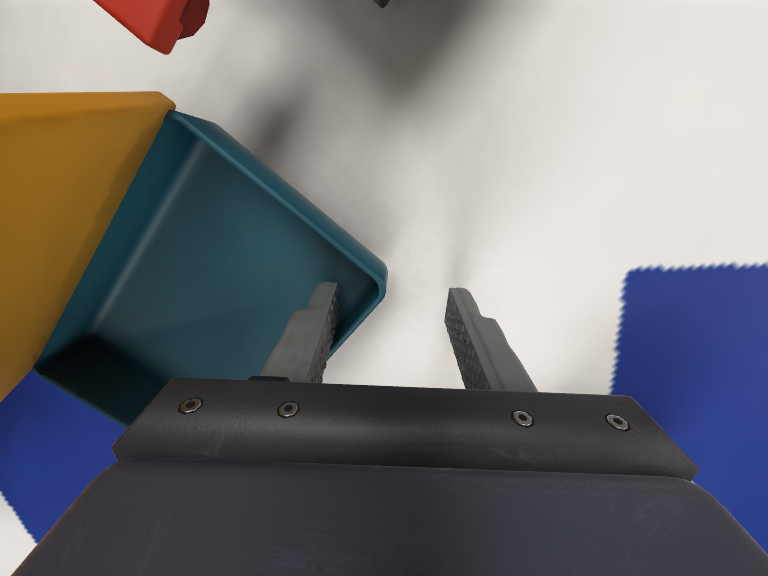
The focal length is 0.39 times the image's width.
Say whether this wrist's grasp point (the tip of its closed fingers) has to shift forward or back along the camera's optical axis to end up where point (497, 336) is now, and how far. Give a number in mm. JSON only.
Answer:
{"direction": "back", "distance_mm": 43}

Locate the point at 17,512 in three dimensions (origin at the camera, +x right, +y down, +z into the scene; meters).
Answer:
(-0.296, 0.181, 0.257)

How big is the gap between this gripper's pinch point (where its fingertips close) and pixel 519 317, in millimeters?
77

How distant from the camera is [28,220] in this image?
0.073m

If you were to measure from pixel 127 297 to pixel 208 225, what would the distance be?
6.4cm

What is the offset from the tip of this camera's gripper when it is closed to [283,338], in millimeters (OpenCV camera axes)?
(-40, 11, -50)

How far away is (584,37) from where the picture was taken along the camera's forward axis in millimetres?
140

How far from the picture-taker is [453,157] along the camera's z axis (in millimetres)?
158

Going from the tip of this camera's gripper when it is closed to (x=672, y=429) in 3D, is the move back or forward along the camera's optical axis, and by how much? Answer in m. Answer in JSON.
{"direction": "forward", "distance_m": 0.041}

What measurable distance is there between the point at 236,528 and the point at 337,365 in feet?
0.504

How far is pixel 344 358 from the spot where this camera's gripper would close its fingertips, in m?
0.058

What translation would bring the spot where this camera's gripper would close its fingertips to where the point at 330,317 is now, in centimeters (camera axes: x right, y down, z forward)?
(-2.7, 0.5, -2.7)

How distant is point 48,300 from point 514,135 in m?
0.206

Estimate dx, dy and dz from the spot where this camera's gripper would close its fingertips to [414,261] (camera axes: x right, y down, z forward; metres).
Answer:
(0.012, -0.022, 0.012)

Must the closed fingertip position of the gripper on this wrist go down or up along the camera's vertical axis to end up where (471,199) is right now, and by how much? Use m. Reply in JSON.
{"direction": "up", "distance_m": 0.053}

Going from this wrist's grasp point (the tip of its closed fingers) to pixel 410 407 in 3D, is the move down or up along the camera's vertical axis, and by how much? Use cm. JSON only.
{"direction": "down", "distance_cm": 1.9}

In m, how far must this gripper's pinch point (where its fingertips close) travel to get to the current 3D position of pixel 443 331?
0.044

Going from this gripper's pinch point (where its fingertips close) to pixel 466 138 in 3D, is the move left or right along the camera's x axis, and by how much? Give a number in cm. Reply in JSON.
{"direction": "right", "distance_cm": 3.6}

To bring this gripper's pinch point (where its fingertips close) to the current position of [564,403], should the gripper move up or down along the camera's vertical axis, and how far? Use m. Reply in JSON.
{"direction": "down", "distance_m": 0.019}

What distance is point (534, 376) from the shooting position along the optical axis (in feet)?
0.643
